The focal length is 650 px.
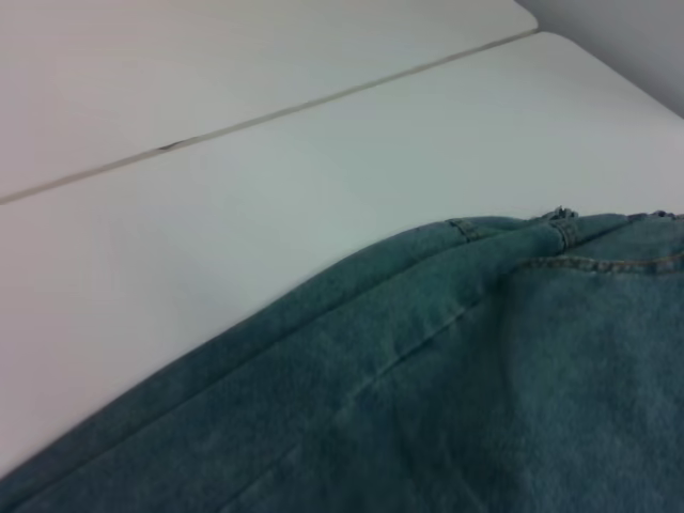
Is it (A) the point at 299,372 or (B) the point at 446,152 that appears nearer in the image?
(A) the point at 299,372

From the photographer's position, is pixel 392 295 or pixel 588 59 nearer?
pixel 392 295

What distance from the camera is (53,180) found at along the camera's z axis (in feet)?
1.11

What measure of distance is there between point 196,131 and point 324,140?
0.09 m

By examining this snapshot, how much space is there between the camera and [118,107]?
38.9cm

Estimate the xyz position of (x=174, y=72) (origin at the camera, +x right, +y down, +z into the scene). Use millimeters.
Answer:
(-105, -123, 429)

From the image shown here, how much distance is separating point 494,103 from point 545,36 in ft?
0.56

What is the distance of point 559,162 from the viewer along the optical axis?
0.50 metres

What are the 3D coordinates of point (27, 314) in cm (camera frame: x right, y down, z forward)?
(-13.2, 2.4, 28.3)

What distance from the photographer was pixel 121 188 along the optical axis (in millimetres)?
347

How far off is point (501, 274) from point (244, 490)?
193 mm

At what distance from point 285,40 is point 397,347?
0.28 meters

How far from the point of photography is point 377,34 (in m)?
0.55

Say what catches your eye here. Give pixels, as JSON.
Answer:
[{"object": "shorts", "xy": [481, 397]}]

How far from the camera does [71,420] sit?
0.848 feet

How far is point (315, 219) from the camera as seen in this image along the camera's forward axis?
378mm

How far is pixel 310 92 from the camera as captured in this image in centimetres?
46.4
